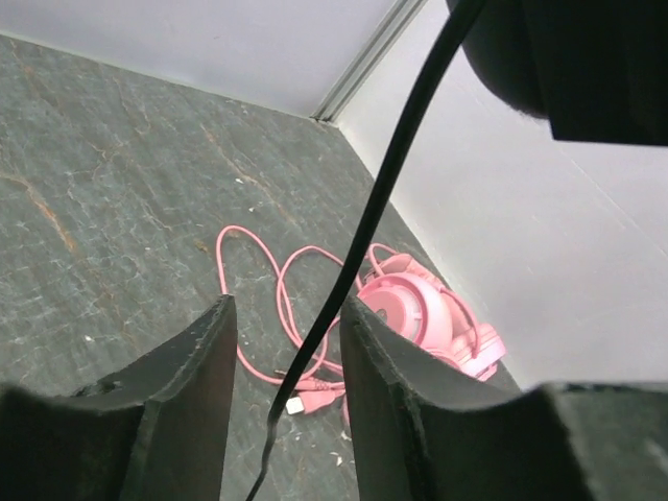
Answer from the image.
How far off is the spot at x=448, y=326 from whoever took this picture, in inches?
=> 17.0
How far off is the spot at x=427, y=399 from whoever took this picture, in inches?
=> 2.6
How far off is the spot at x=272, y=50 from whoever took this picture, in inches?
=> 28.9
How far off is the spot at x=415, y=280 from whoever took this picture, in inches?
=> 17.7
How far off is the spot at x=168, y=204 from whoever took this picture, in inches?
=> 17.4
